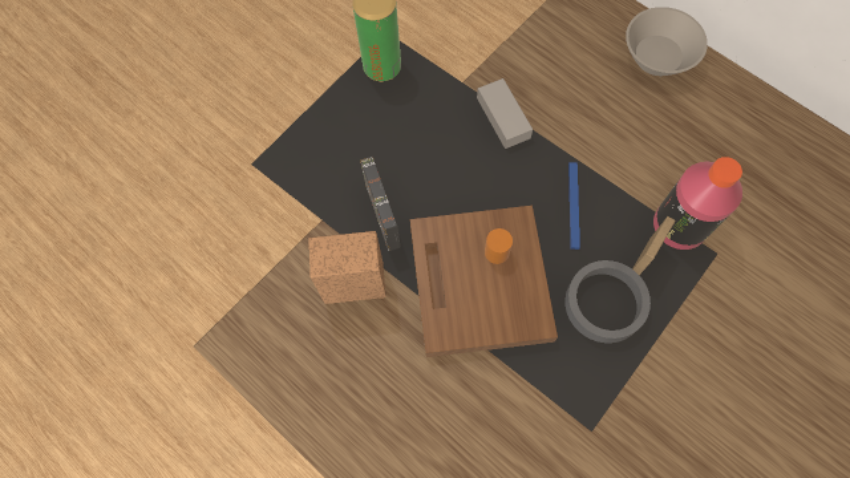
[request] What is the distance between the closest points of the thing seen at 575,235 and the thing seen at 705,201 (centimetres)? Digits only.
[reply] 9.4
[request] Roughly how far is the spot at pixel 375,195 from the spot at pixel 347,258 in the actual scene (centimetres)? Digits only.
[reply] 9.8
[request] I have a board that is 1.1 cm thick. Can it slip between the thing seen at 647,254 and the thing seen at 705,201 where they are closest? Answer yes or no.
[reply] No.
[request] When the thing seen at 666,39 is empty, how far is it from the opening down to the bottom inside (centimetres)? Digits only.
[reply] 3.2
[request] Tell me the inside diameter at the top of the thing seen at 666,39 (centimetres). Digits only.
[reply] 10.1
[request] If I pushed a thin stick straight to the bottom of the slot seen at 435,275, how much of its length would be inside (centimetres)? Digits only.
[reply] 1.9
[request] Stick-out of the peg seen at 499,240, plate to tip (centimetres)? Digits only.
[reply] 3.8
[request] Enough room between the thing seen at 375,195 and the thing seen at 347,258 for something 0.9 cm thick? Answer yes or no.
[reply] Yes.
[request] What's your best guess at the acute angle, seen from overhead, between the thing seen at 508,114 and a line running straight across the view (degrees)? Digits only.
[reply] 66
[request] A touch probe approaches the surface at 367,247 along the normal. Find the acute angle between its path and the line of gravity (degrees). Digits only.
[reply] 0
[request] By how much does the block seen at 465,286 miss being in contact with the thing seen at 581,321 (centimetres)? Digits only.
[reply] 2.1
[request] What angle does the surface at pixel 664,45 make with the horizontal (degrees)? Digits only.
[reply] 1
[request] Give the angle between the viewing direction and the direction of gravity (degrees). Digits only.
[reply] 22
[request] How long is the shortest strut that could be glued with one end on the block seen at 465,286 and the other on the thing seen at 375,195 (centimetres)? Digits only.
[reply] 1.5
